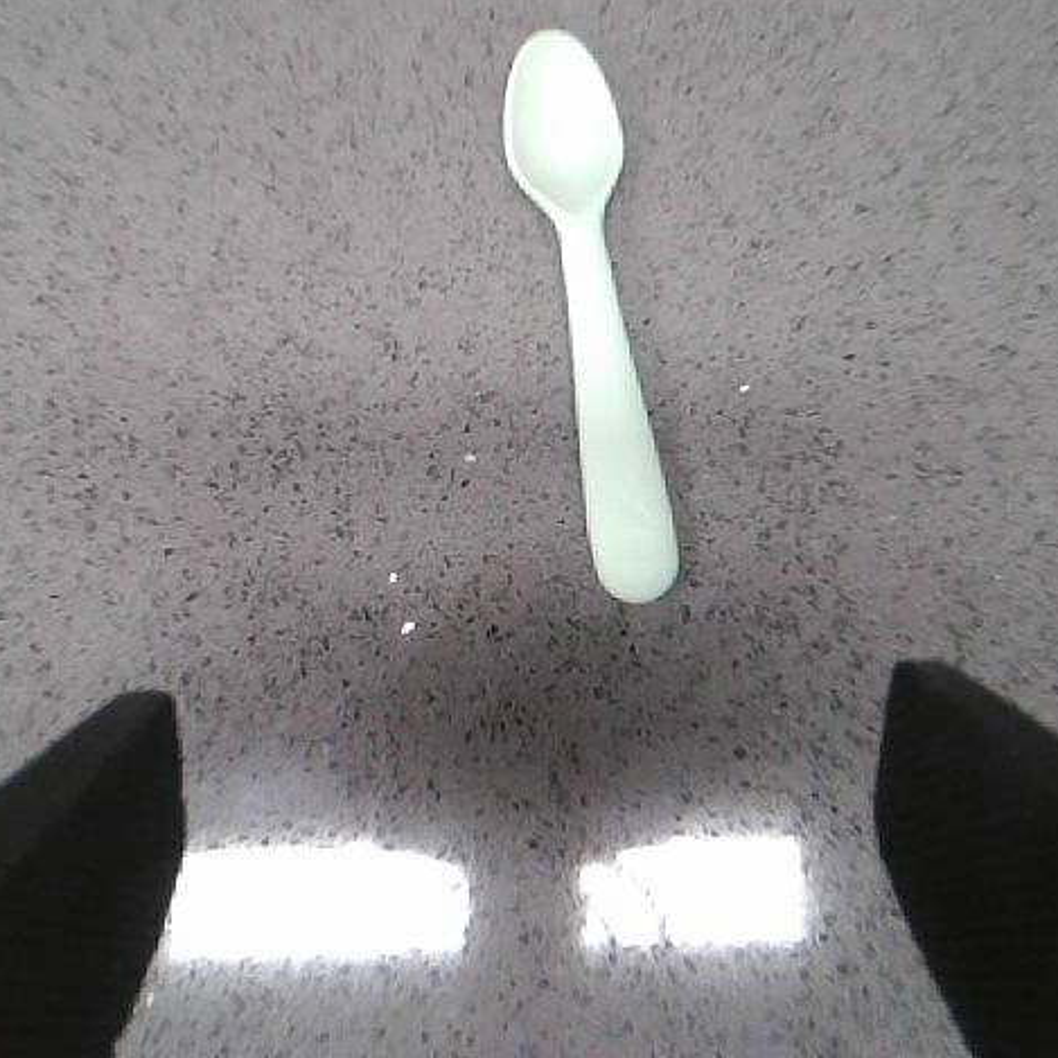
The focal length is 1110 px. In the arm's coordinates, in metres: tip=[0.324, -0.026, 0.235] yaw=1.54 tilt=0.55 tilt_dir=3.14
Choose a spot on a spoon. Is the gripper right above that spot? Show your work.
Spoon: at (562, 127)
Where the gripper would land: (520, 697)
Offset right in the image ≈ 0.009 m
Offset up in the image ≈ 0.152 m
Image right, in the arm's axes = (cos(yaw), sin(yaw)) = (cos(1.54), sin(1.54)) = (0.031, 1.000)
Image up, in the arm's axes = (-sin(yaw), cos(yaw)) = (-1.000, 0.031)
Move = offset right × image right + offset up × image up = 0.009 × (0.031, 1.000) + 0.152 × (-1.000, 0.031) = (-0.152, 0.014) m
Target = tip + move = (0.324, -0.026) + (-0.152, 0.014) = (0.172, -0.012) m
Distance to move = √((-0.152)² + 0.014²) = 0.153 m
Lined up (within 0.02 m)? 0.153 ≥ 0.02, so no
